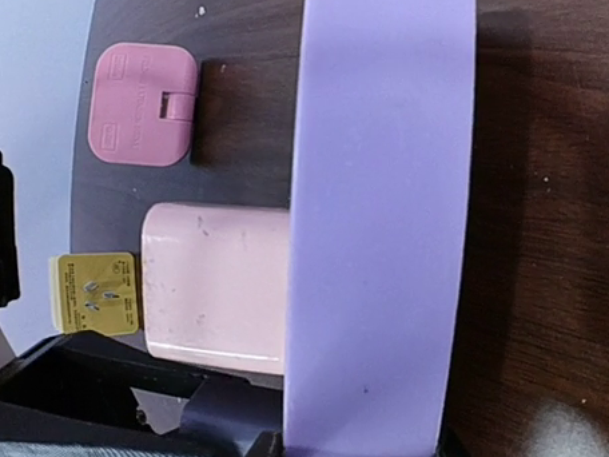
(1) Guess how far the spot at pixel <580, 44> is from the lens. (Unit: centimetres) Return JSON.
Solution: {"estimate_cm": 8.8}
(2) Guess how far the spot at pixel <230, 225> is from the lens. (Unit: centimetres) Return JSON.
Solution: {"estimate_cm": 10.7}
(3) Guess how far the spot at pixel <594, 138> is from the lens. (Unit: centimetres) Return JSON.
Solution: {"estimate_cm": 8.8}
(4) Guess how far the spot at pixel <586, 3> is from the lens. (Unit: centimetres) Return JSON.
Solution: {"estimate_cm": 8.5}
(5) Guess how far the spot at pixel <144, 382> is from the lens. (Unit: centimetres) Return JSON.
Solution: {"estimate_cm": 14.7}
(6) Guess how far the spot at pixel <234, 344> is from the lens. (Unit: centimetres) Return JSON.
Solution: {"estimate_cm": 10.8}
